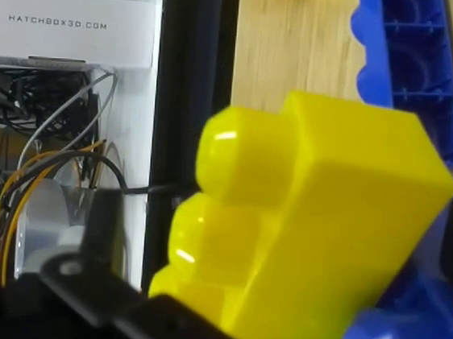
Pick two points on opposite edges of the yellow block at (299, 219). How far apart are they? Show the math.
True span: about 6.1 cm
Edges: (201, 186), (408, 257)
Span in the image = sqrt((408 - 201)^2 + (257 - 186)^2) = 219 px
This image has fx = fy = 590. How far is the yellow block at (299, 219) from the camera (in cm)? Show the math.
Depth = focal length * true span / span in the image = 590 * 6.1 / 219 = 16.4 cm
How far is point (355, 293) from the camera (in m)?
0.173
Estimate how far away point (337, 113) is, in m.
0.166
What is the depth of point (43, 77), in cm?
133.4
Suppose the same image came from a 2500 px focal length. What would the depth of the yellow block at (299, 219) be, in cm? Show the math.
Depth = focal length * true span / span in the image = 2500 * 6.1 / 219 = 69.6 cm
